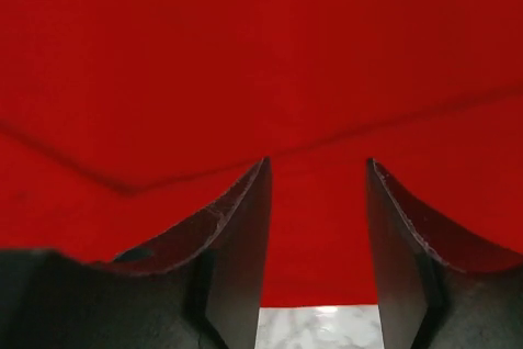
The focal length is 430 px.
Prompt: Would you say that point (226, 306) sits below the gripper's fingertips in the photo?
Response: Yes.

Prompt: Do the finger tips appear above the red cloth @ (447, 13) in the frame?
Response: No.

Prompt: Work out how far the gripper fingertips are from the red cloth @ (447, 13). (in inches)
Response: 6.1 inches.

